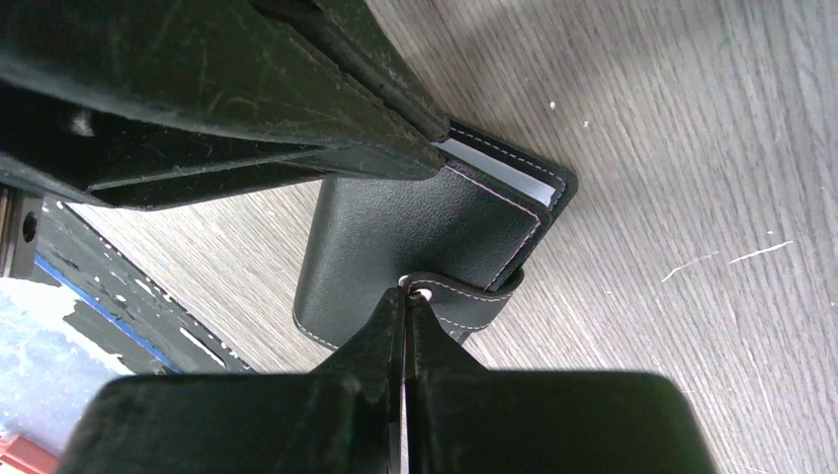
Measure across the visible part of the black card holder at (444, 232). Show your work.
True size ≈ 7.5 cm
Edge pixels: (318, 200), (514, 289)
Apparent size = √((514 - 318)² + (289 - 200)²) = 215 px
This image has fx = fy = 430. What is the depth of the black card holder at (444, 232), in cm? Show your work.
Depth = focal length × true size / apparent size = 430 × 7.5 / 215 = 15.0 cm
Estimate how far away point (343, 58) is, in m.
0.07
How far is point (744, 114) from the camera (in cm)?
11.4
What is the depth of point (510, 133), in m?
0.13
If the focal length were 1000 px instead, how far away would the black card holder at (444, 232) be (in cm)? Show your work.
Depth = focal length × true size / apparent size = 1000 × 7.5 / 215 = 34.9 cm
